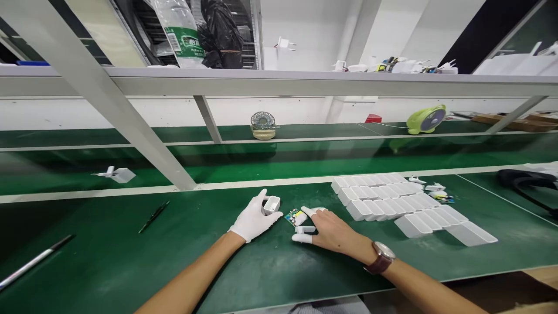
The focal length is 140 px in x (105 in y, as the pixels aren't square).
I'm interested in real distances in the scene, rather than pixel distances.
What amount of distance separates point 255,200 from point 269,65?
2.480 meters

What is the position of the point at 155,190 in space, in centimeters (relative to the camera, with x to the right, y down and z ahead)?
(-48.0, 16.2, 52.1)

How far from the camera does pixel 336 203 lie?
1.516ft

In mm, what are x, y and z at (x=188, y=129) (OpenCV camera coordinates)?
(-990, -413, 1457)

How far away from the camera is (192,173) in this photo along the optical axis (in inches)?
24.08

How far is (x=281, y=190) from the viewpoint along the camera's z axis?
0.515 metres

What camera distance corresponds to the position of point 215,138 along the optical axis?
834mm

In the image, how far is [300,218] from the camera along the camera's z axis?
39.2 centimetres

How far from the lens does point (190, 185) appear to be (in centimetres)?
50.5

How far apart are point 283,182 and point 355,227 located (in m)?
0.270

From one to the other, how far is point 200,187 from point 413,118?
154.1 cm

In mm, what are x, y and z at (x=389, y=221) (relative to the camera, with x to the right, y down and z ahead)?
(329, 255, 414)

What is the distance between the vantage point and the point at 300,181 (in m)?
0.469

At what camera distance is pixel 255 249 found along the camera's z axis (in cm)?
33.6

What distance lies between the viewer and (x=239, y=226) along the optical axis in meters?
0.337
